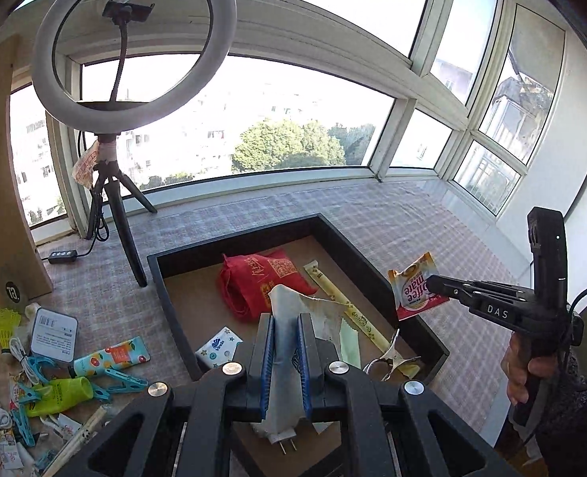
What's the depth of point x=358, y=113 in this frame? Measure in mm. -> about 647mm
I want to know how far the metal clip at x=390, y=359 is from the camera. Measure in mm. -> about 302mm
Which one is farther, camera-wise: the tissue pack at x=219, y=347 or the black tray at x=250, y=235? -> the black tray
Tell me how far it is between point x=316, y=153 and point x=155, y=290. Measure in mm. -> about 552mm
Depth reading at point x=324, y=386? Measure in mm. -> about 71mm
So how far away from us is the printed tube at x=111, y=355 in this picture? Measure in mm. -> about 207mm
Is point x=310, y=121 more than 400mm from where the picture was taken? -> yep
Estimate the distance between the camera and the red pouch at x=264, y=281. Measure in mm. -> about 325mm
